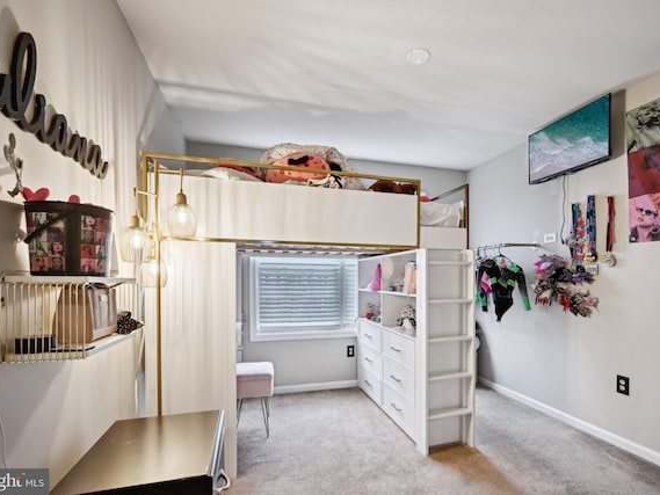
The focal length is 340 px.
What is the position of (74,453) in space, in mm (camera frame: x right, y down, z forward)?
(-933, 757, 1259)

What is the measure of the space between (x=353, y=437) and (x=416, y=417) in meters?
0.55

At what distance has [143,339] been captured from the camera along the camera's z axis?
2.04 m

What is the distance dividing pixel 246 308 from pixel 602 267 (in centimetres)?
331

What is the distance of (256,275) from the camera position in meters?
3.72

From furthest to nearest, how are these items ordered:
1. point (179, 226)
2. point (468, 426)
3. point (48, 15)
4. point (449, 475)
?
point (468, 426) > point (449, 475) > point (179, 226) > point (48, 15)

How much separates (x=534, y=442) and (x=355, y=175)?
2.49m

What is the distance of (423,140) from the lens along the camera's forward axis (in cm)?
346

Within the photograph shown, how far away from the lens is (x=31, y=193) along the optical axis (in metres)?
1.00

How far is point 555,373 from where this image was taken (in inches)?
119

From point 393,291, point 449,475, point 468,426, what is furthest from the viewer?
point 393,291

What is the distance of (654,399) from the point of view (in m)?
2.26

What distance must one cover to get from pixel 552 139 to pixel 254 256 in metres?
3.10

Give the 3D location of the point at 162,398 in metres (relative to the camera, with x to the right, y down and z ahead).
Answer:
(-1.00, 0.90, 2.04)

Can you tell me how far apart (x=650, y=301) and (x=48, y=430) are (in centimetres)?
339

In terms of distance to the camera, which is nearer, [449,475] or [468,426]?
[449,475]

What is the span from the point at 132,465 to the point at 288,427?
6.43 feet

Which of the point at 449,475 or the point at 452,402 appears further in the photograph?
the point at 452,402

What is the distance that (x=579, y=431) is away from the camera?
9.00 feet

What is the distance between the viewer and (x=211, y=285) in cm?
209

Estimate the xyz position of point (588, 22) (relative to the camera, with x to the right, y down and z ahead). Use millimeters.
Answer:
(1389, -1206, 1760)

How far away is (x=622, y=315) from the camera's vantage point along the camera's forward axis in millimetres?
2486

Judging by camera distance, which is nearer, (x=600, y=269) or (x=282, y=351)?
(x=600, y=269)
